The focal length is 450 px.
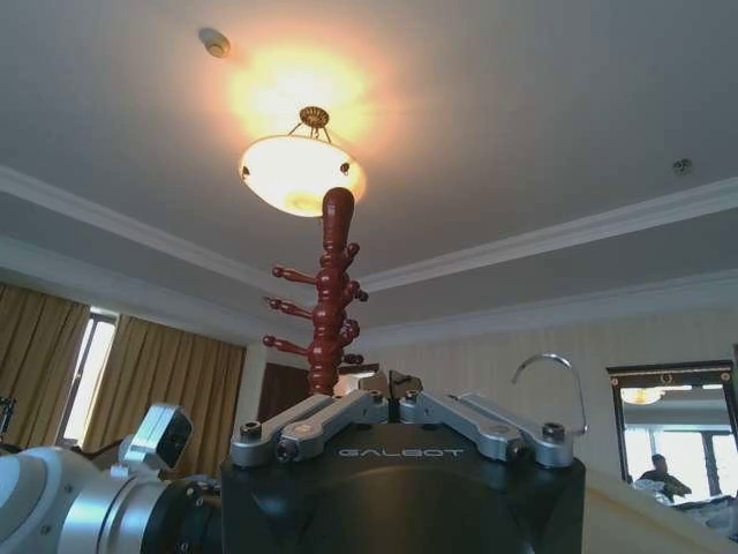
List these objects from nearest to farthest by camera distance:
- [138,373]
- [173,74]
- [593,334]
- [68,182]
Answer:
[173,74]
[68,182]
[593,334]
[138,373]

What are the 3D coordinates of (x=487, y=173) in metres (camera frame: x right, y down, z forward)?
(0.684, -0.592, 2.497)

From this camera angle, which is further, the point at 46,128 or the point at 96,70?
the point at 46,128

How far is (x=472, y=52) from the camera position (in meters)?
1.768

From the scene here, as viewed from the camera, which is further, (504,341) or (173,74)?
(504,341)

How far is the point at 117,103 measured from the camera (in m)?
2.210

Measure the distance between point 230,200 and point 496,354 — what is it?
2663mm

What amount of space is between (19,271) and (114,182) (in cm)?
147.6

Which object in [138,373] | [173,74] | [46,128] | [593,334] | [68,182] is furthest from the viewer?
[138,373]

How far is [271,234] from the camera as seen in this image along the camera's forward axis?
135.87 inches

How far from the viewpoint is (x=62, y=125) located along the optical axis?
2.400m

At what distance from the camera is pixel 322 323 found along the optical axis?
3.573 feet

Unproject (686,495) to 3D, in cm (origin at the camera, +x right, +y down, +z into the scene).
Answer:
(205.8, 137.1, 285.1)

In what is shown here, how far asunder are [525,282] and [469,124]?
69.78 inches

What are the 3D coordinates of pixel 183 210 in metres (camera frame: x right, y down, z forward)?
(-1.277, -0.497, 3.200)

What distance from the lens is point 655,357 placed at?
3.244 metres

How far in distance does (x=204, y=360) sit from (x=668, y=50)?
16.989ft

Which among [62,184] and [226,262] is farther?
[226,262]

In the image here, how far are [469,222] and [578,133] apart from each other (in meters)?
0.976

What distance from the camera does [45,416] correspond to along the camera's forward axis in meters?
4.165

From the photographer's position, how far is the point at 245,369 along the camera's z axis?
554.1cm

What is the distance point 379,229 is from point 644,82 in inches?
69.94

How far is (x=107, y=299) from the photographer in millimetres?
4212
